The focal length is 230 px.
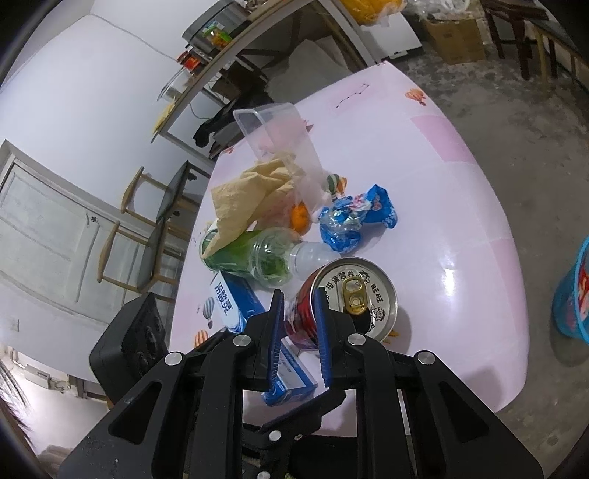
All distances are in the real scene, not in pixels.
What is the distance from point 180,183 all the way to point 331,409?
145.9 centimetres

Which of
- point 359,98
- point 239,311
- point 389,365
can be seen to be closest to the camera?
point 389,365

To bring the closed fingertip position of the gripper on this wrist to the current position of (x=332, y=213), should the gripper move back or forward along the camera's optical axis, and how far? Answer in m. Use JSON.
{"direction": "forward", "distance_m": 0.099}

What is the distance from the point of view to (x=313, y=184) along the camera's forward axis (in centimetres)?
27.6

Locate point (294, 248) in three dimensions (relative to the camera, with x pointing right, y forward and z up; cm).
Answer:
(-0.6, 22.1, -0.5)

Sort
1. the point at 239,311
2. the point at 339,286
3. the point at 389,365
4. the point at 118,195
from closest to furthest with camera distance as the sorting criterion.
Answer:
the point at 389,365
the point at 339,286
the point at 239,311
the point at 118,195

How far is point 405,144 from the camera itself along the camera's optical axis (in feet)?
0.81

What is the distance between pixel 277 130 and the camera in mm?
208

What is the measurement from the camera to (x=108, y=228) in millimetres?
1275

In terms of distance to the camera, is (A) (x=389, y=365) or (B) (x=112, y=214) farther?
(B) (x=112, y=214)

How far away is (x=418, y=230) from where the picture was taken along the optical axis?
202mm

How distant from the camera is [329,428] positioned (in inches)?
6.79

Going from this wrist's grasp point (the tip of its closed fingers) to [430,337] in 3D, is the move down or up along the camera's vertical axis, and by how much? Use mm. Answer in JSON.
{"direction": "down", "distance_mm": 43}

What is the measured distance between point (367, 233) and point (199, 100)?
1.80 meters

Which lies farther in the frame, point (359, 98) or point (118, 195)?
point (118, 195)

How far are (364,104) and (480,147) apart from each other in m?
0.60

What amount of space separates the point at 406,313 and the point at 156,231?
1.44 m

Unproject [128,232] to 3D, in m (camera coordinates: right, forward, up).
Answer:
(-1.239, 1.282, 0.080)

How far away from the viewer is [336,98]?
38.8 cm

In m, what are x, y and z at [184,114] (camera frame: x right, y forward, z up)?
(-0.874, 1.344, 0.976)

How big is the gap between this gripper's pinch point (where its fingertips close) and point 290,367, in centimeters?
11.3

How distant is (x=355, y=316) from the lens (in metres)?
0.13

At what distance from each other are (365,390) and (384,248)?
180 millimetres

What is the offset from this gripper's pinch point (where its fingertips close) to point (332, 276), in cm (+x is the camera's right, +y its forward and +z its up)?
(1.9, 1.4, 1.6)

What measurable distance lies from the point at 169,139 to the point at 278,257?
1287 mm

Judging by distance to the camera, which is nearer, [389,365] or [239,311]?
[389,365]

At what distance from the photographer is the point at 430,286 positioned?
0.18m
